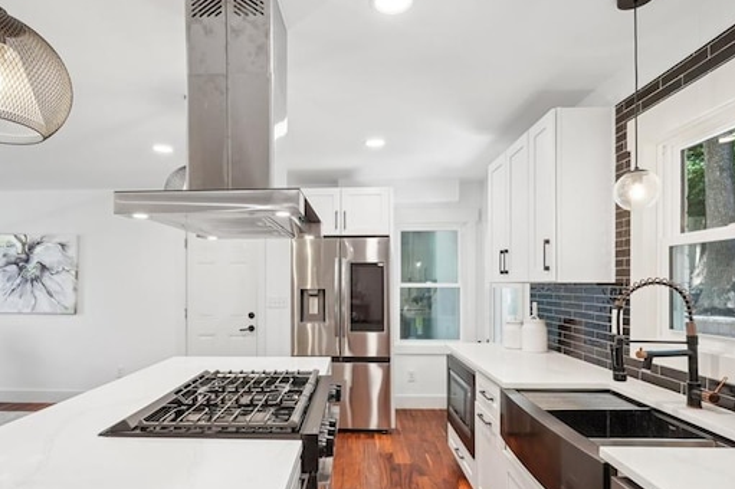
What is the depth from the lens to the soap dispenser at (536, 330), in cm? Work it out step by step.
Edges: (534, 301), (534, 352)
Physical size parallel to the image plane ≈ 35.1 cm
Size in pixels = 352 - 301 = 51 px
Focal length ≈ 440 px
Depth = focal length · physical size / size in pixels = 440 · 35.1 / 51 = 302.8 cm
